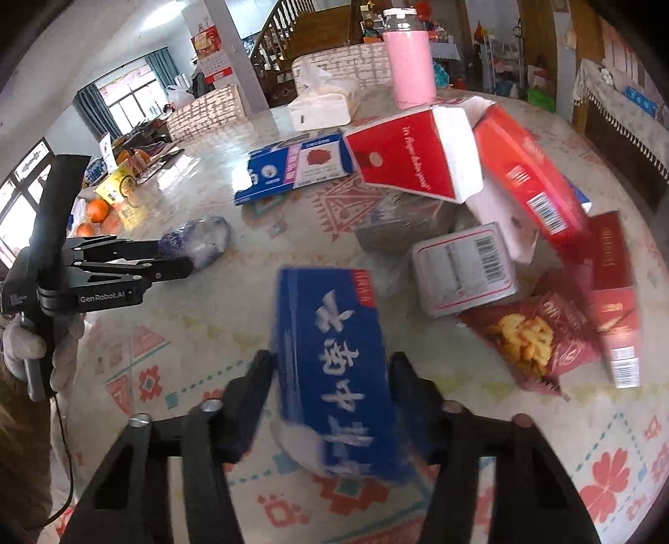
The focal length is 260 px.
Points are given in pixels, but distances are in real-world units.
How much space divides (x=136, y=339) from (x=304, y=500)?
0.206 meters

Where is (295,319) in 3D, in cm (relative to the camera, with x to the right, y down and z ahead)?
(-1.5, 1.3, 11.2)

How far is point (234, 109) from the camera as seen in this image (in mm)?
629

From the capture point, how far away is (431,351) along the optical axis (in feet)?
0.420

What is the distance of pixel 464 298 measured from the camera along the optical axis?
0.330 feet

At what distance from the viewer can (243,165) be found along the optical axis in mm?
338

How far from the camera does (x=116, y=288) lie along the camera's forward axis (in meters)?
0.125

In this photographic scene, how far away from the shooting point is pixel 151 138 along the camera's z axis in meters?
2.747

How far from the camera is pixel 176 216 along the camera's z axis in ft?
1.006

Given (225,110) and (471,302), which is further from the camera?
(225,110)

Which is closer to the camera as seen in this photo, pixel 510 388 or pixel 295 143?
pixel 510 388

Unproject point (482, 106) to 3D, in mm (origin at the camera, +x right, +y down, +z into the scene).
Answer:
(84, -101, 96)

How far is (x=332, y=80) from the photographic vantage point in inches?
12.71

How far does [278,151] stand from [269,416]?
21.7 cm

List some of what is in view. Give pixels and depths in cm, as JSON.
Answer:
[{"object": "blue box", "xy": [339, 368], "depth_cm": 10.1}]

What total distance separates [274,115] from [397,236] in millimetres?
549

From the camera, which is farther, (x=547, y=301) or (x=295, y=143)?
(x=295, y=143)

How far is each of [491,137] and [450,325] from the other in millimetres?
104
